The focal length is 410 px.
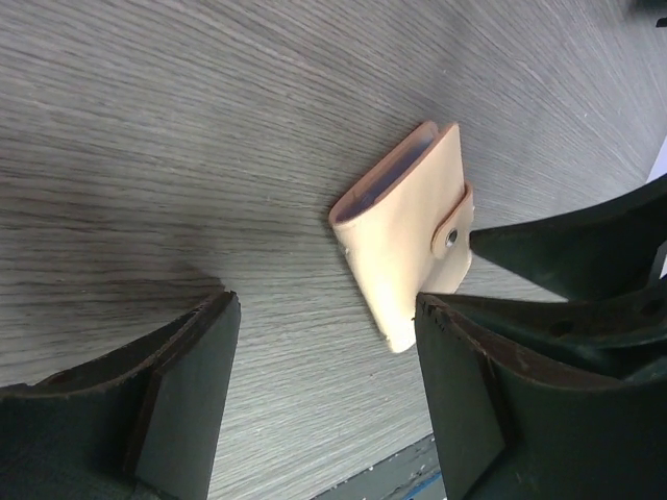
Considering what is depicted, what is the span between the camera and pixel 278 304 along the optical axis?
0.171 m

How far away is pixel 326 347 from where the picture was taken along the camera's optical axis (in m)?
0.204

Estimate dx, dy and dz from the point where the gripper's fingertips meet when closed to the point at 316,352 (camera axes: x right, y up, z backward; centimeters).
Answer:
(-0.6, -3.1, -5.0)

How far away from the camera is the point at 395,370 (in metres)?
0.262

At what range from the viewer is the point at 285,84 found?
0.138 m

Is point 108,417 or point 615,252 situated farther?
point 615,252

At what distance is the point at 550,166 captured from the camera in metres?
0.327

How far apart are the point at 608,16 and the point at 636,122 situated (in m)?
0.205

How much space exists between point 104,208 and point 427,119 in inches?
5.84

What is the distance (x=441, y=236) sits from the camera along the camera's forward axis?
0.202m

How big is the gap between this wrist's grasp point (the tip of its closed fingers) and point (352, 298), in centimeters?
5.8

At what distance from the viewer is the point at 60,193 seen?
0.342ft

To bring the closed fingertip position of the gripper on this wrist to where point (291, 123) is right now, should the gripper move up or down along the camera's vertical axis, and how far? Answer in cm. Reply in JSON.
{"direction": "up", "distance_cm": 6.4}

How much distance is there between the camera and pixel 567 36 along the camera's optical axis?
0.271 meters

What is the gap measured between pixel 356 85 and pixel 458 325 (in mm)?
103

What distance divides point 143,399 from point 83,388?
1.2cm

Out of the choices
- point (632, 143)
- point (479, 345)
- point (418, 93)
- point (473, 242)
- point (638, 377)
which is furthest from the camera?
point (632, 143)

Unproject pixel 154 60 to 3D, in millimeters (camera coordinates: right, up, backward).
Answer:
(-48, 51, -109)

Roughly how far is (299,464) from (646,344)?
175 millimetres

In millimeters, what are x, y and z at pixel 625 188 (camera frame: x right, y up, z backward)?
(382, 84, -531)

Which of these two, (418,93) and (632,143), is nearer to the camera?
(418,93)

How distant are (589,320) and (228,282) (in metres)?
0.129

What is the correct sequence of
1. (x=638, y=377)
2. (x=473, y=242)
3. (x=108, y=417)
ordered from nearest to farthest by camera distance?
(x=108, y=417), (x=638, y=377), (x=473, y=242)

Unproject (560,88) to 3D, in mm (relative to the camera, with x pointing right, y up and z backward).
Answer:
(161, 117, -289)

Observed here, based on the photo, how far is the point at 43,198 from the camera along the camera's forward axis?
0.334ft

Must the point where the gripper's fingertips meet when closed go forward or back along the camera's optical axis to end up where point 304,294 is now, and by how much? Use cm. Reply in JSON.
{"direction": "forward", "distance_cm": 3.1}

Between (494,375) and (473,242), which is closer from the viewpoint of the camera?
(494,375)
